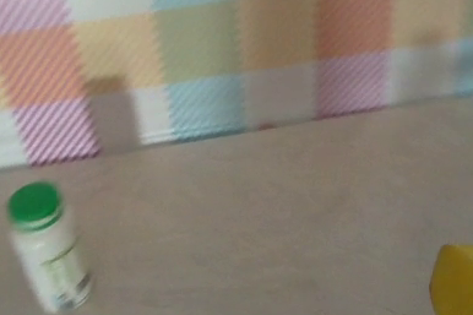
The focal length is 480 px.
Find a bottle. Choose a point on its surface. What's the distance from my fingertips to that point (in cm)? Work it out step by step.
Where the fingertips would meet: at (190, 271), depth ~ 9.3 cm
Bottle: at (50, 249), depth ~ 35.9 cm
Forward = object depth - fingertip depth = 35.9 - 9.3 = 26.6 cm
Right of the fingertips ~ -10.2 cm
Down from the fingertips ~ 8.4 cm
Distance = sqrt(forward**2 + right**2 + down**2) = sqrt(26.6**2 + (-10.2)**2 + 8.4**2) = 29.7 cm
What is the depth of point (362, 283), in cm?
38.8
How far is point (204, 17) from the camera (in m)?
0.52
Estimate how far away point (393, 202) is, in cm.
45.9
